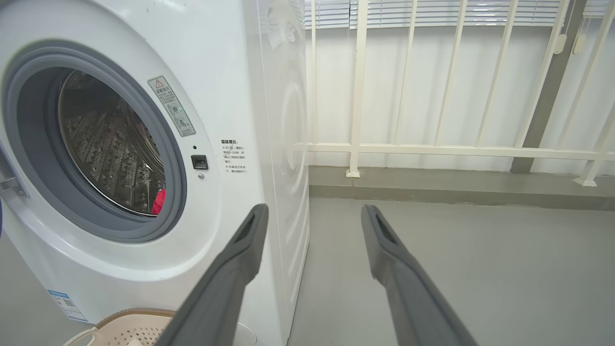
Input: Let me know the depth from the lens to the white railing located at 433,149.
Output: approximately 122.6 centimetres
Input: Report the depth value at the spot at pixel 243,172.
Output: approximately 33.2 centimetres
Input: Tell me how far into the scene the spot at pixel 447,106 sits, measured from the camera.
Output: approximately 113.2 centimetres
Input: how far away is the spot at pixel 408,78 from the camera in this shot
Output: approximately 115.7 centimetres
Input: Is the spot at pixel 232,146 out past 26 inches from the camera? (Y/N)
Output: N
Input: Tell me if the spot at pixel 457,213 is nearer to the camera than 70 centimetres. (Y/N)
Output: N
